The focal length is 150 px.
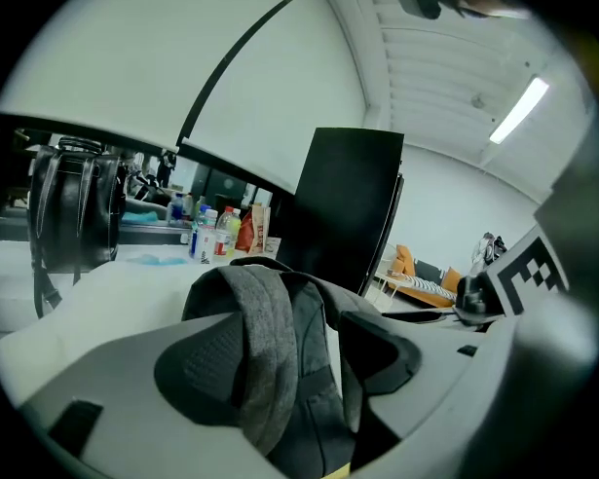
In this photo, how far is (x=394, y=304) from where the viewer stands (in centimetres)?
168.8

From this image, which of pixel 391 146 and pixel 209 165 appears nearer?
pixel 391 146

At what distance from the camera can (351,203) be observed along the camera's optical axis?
1.543 feet

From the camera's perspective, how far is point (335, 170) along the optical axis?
49.2cm

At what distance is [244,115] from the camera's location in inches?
18.84

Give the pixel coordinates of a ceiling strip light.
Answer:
[519, 110]

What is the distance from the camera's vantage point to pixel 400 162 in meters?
0.396

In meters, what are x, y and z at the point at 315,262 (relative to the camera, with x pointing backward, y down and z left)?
(-0.527, 0.083, -0.057)

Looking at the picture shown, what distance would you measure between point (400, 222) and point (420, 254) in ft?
2.189

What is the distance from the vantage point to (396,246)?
2.103 meters

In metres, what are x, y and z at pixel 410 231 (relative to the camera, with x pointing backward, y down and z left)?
(-2.236, -0.145, -1.942)

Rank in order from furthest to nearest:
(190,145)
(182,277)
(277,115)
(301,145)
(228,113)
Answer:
(301,145) → (277,115) → (228,113) → (190,145) → (182,277)

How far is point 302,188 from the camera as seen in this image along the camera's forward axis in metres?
0.550

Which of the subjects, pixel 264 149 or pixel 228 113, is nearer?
pixel 228 113

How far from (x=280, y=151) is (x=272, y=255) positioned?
0.594 metres

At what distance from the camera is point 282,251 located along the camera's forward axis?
1.935 ft

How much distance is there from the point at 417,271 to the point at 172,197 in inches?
124.53

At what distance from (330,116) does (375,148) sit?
0.890 metres
